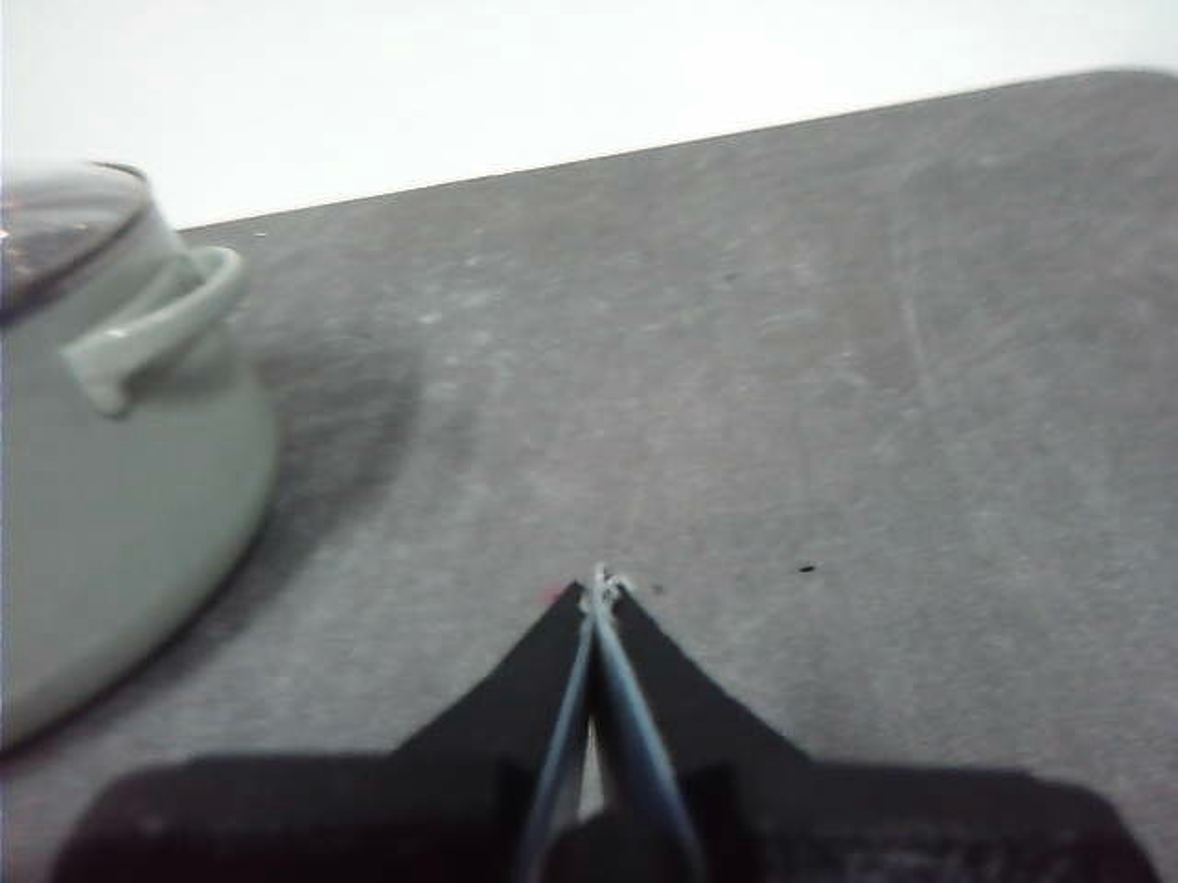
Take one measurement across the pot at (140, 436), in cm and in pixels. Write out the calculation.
True size ≈ 18.9 cm
Edges: (138, 175), (138, 657)
Size in pixels = 657 - 175 = 482 px
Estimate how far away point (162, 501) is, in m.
0.282
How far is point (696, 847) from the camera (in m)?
0.068
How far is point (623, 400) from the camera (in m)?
0.399
